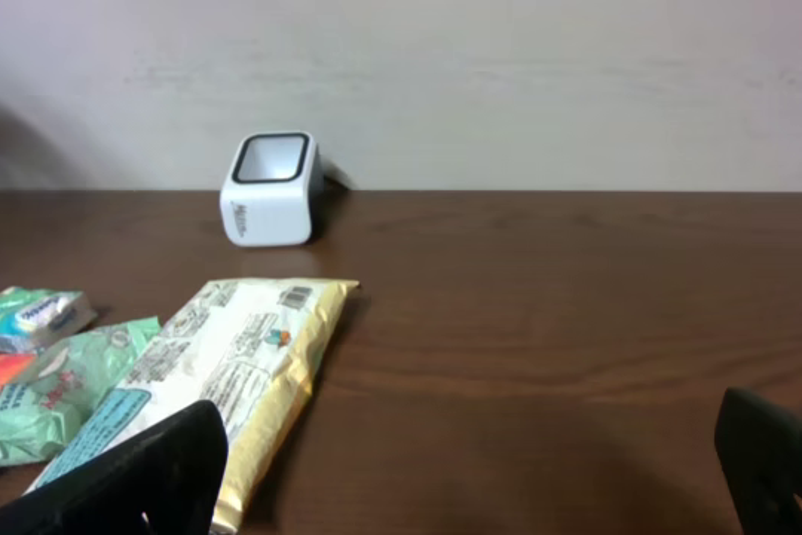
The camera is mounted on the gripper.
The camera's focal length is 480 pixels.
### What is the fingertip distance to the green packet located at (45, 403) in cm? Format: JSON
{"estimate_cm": 30.1}

